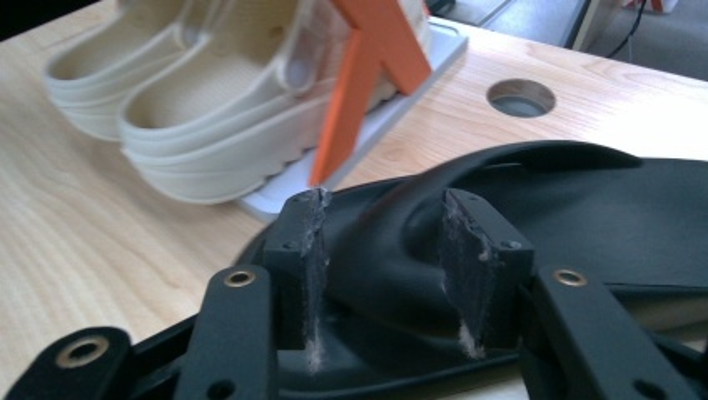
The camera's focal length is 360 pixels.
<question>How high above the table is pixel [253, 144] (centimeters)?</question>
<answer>approx. 4.5cm</answer>
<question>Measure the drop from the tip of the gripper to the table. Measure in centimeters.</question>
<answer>approx. 8.5cm</answer>
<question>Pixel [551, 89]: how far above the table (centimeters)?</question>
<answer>approx. 0.0cm</answer>
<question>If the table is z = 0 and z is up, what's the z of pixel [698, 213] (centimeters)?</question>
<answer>approx. 1.7cm</answer>
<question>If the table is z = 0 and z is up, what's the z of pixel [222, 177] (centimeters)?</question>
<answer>approx. 3.5cm</answer>
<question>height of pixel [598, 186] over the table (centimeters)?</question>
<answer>approx. 1.7cm</answer>
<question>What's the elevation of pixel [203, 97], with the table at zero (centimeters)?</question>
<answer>approx. 4.5cm</answer>
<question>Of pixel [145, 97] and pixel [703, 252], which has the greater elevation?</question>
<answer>pixel [145, 97]</answer>
